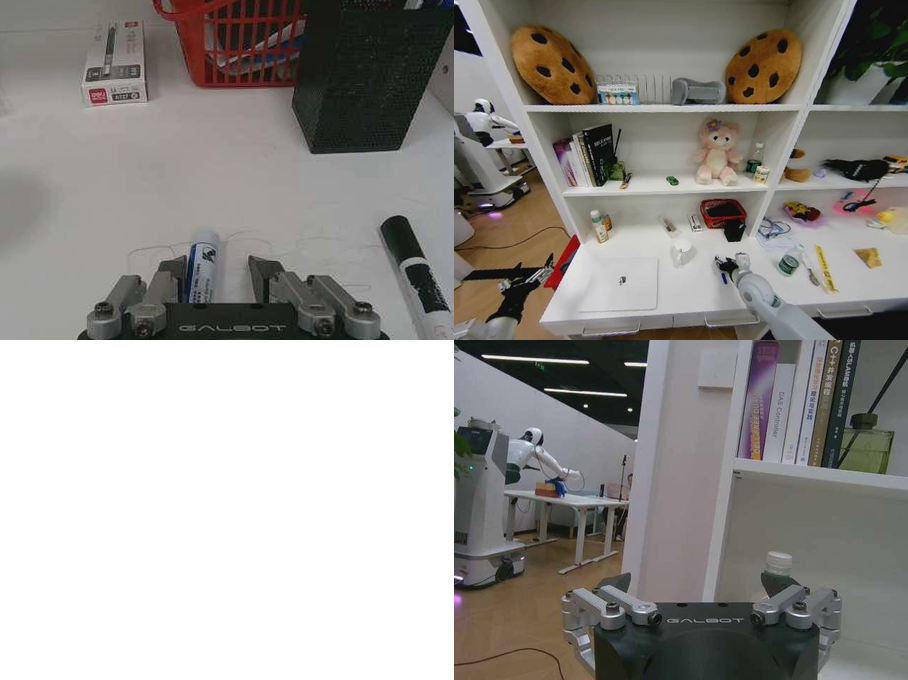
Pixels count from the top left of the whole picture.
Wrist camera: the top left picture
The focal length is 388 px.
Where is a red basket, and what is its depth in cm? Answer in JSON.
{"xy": [234, 19], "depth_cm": 31.5}
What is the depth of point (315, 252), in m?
0.23
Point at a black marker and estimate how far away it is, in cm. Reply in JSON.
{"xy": [432, 311], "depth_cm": 19.3}
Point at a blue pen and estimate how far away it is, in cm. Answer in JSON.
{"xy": [202, 264], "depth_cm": 20.9}
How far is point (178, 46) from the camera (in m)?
0.44
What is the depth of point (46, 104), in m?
0.36
